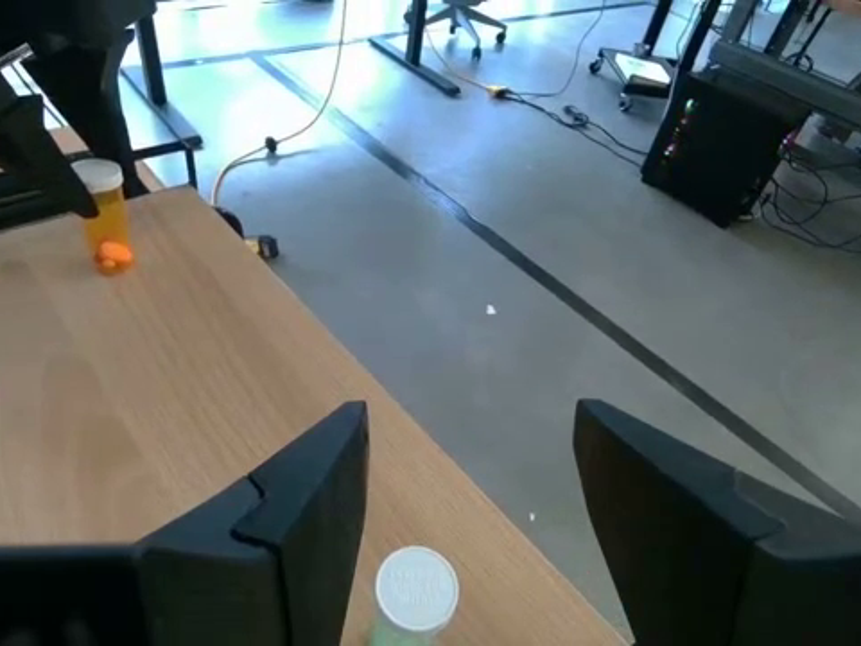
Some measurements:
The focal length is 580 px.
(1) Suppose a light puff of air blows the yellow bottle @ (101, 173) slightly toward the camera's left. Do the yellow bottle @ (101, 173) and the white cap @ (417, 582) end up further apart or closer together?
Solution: Further apart
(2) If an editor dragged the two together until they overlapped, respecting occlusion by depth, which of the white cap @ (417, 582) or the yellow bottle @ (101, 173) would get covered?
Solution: The yellow bottle
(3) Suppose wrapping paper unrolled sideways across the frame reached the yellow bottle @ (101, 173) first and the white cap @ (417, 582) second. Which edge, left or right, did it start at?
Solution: Left
